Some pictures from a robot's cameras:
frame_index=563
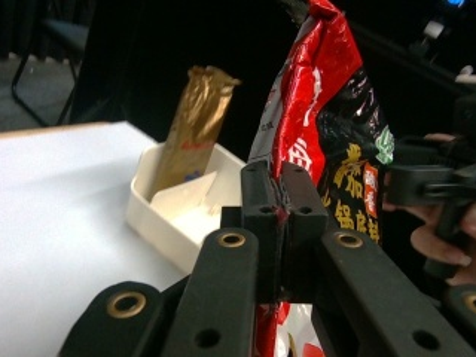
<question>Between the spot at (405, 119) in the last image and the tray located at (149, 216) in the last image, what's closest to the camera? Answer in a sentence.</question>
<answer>Depth-wise, of the spot at (405, 119) in the last image and the tray located at (149, 216) in the last image, the nearer is the tray located at (149, 216) in the last image.</answer>
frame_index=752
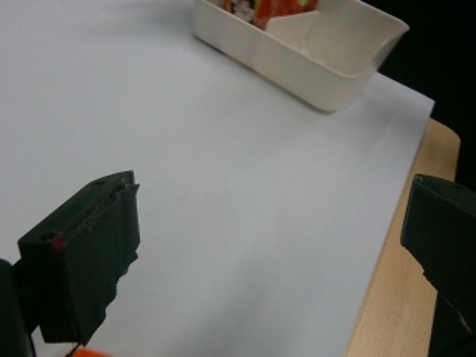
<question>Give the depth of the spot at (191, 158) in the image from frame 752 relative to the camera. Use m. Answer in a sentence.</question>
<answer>From where the picture was taken, the spot at (191, 158) in the image from frame 752 is about 0.259m away.</answer>
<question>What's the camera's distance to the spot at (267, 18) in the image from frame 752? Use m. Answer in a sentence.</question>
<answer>The distance from the camera to the spot at (267, 18) in the image from frame 752 comes out to 0.383m.</answer>
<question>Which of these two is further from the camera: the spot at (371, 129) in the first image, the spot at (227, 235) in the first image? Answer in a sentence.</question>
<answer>Between the spot at (371, 129) in the first image and the spot at (227, 235) in the first image, the more distant from the lens is the spot at (371, 129) in the first image.</answer>
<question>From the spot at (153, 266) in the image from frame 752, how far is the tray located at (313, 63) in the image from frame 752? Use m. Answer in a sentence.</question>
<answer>The spot at (153, 266) in the image from frame 752 and the tray located at (313, 63) in the image from frame 752 are 0.254m apart.</answer>
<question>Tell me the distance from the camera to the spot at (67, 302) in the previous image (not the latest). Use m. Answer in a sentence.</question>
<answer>From the lens, the spot at (67, 302) in the previous image (not the latest) is about 0.269m away.</answer>
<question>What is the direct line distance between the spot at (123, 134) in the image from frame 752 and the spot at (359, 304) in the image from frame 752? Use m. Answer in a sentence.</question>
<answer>The estimated distance from the spot at (359, 304) in the image from frame 752 to the spot at (123, 134) in the image from frame 752 is 0.211m.</answer>
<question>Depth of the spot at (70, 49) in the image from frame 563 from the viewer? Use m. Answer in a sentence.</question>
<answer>From the look of it, the spot at (70, 49) in the image from frame 563 is 1.495m from the camera.</answer>
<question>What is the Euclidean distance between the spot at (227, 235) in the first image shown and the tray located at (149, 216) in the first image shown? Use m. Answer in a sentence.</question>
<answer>Going straight from the spot at (227, 235) in the first image shown to the tray located at (149, 216) in the first image shown covers 0.285m.</answer>
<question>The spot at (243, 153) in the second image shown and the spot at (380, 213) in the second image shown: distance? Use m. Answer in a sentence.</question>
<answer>The vector from the spot at (243, 153) in the second image shown to the spot at (380, 213) in the second image shown has a length of 0.127m.</answer>
